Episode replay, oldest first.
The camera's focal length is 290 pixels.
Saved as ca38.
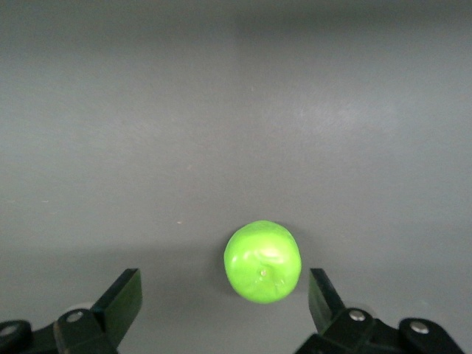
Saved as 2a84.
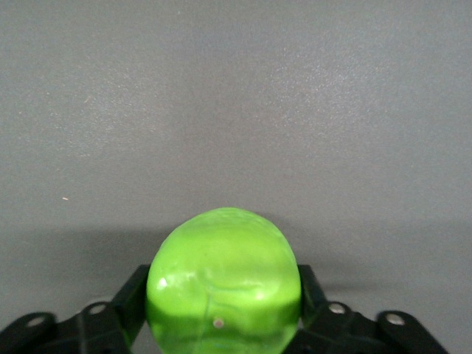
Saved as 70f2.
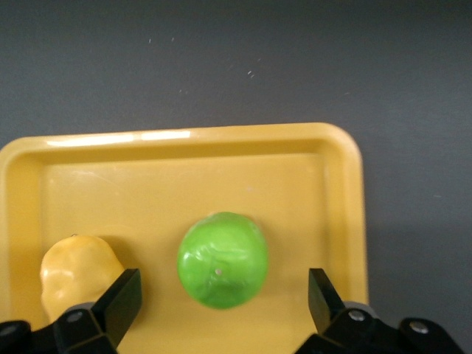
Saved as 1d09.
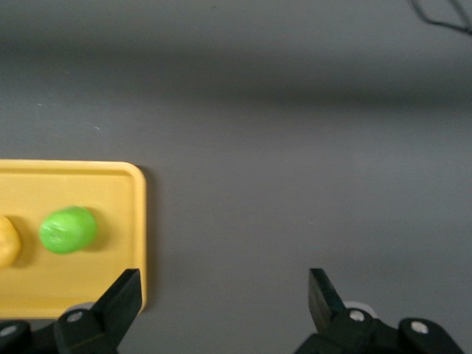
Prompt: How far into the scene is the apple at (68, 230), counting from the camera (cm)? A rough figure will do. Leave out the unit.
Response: 43

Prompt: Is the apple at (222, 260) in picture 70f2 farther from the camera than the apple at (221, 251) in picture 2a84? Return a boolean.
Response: True

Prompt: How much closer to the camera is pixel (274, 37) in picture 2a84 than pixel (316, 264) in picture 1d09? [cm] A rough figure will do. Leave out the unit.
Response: 34

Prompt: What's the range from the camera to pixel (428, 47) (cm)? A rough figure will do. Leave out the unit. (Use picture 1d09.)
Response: 51

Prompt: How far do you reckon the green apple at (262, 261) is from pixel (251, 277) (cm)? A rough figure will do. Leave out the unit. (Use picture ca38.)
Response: 2

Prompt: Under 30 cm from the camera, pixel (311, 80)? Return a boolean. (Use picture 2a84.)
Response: True

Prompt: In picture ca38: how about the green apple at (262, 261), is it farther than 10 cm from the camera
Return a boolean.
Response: True

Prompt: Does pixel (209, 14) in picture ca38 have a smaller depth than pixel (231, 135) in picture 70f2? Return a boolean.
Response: False

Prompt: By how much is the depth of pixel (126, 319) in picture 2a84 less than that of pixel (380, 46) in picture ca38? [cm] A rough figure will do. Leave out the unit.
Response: 20

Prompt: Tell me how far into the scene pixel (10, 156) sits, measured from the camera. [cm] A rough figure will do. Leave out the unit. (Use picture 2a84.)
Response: 19

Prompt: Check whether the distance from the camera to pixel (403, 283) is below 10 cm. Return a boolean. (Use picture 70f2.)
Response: False

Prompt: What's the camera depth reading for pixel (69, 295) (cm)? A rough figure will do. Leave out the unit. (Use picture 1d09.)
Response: 50

